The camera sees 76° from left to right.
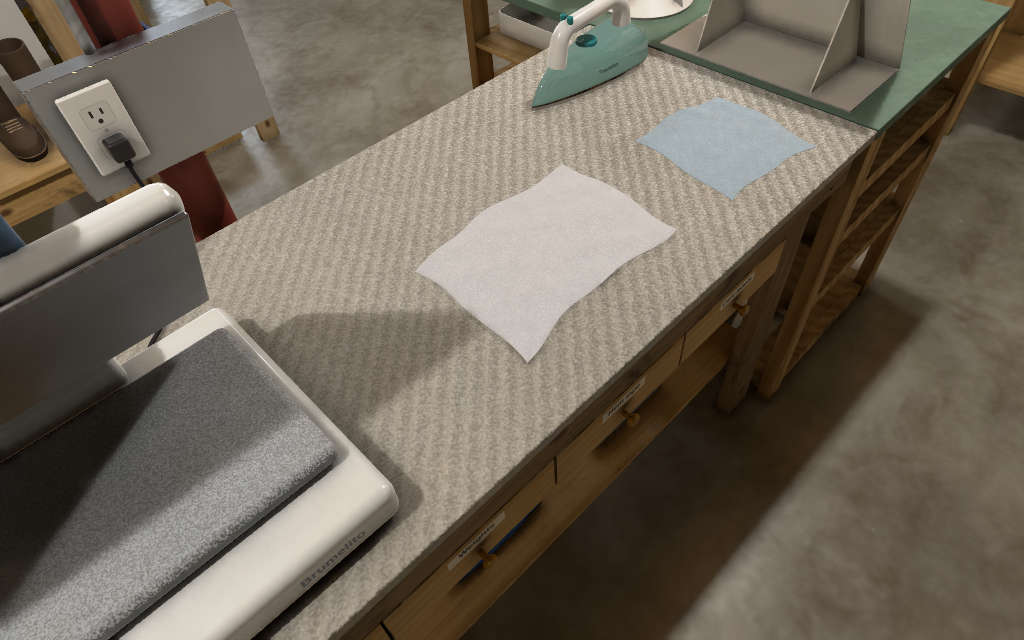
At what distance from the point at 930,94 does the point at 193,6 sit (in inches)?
150.02

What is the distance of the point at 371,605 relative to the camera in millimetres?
676

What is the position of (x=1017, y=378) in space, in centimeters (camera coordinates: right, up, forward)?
(137.4, -15.9, 177.9)

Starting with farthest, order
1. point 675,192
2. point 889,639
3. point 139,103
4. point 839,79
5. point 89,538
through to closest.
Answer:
point 889,639, point 839,79, point 675,192, point 139,103, point 89,538

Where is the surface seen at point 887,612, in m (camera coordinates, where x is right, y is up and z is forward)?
(0.812, -0.632, 1.415)

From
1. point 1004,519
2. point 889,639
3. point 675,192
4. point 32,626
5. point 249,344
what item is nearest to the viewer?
point 32,626

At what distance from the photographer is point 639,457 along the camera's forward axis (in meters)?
1.696

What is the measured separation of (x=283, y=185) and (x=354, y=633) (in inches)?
85.37

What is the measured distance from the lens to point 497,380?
0.839m

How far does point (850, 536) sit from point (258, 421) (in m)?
1.394

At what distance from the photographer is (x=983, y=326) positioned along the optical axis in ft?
6.240

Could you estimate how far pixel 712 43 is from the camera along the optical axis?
4.493 feet

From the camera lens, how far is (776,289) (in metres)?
1.433

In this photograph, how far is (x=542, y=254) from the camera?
0.984 metres

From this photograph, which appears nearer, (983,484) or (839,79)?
(839,79)

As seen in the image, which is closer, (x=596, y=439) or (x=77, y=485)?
(x=77, y=485)

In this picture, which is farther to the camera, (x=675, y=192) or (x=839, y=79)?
(x=839, y=79)

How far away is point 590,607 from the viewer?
4.793 feet

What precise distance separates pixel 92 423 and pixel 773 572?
1.380 metres

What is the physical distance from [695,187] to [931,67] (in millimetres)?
606

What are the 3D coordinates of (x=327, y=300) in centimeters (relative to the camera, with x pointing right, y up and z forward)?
(-26.8, 2.8, 95.3)

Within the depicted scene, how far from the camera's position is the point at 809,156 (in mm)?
1102

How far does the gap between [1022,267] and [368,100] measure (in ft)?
8.381
